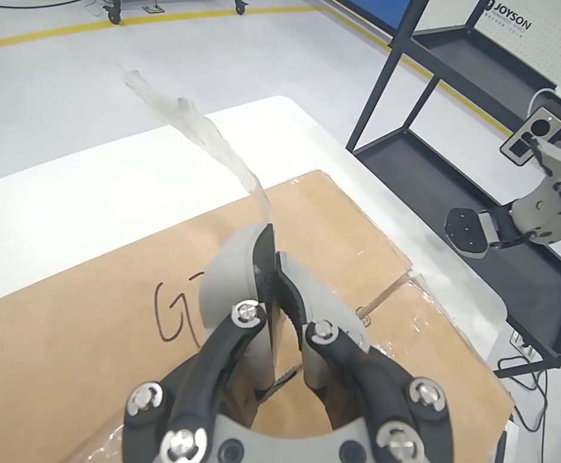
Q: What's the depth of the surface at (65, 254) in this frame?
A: around 12.7in
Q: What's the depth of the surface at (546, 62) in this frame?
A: around 75.3in
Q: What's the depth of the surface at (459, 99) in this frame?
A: around 93.1in
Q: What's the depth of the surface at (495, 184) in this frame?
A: around 69.7in
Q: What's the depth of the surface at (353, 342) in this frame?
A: around 3.2in
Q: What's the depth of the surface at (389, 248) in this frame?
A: around 9.1in
